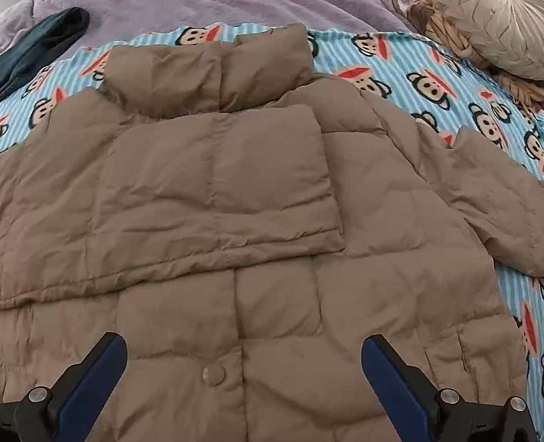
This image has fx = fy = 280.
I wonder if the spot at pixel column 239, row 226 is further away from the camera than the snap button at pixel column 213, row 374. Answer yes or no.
Yes.

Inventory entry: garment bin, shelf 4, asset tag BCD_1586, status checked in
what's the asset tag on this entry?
BCD_1586

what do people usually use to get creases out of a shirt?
An iron

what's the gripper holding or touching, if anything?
It doesn't appear to be holding anything

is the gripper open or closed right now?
Open

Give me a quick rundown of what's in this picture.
A brown garment with visible seams is laid out partly folded on a light blue striped cloth printed with monkey faces, with purple fabric behind it and two dark gripper fingers at the bottom edge.

